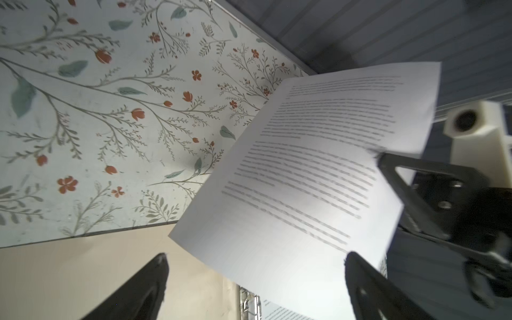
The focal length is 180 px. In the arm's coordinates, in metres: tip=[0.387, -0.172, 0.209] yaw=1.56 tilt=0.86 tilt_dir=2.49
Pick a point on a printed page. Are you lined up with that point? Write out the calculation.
Printed page: at (297, 201)
Where the gripper would land, going straight down: (173, 222)
Error right in the picture ≈ 0.075 m
Error up in the picture ≈ 0.028 m
Picture right, in the arm's axes = (cos(yaw), sin(yaw)) = (cos(1.56), sin(1.56)) = (0.011, 1.000)
Picture up, in the arm's axes = (-sin(yaw), cos(yaw)) = (-1.000, 0.011)
Move = error right × picture right + error up × picture up = 0.075 × (0.011, 1.000) + 0.028 × (-1.000, 0.011) = (-0.027, 0.075) m
Goal = tip + move = (0.387, -0.172) + (-0.027, 0.075) = (0.360, -0.097) m
Length of the move = √((-0.027)² + 0.075²) = 0.080 m
Lined up (within 0.02 m)? 0.080 ≥ 0.02, so no
